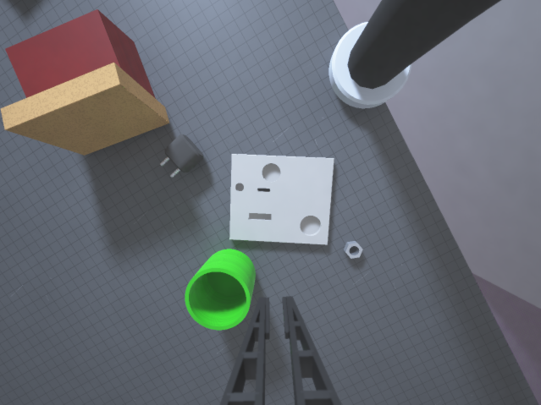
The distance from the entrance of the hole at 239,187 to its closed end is 0.7 cm.
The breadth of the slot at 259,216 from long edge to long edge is 0.9 cm.
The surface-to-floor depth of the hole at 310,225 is 0.7 cm.
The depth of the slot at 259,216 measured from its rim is 0.6 cm.
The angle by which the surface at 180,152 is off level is 0 degrees.
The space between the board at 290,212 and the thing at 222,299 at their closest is 1.5 cm.
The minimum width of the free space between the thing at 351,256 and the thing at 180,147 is 21.5 cm.
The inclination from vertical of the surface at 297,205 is 90 degrees.
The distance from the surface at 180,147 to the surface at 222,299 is 20.3 cm.
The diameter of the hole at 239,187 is 1.1 cm.
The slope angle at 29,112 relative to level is 13 degrees.
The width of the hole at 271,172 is 2.4 cm.
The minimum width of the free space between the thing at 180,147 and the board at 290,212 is 3.5 cm.
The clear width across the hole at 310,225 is 2.7 cm.
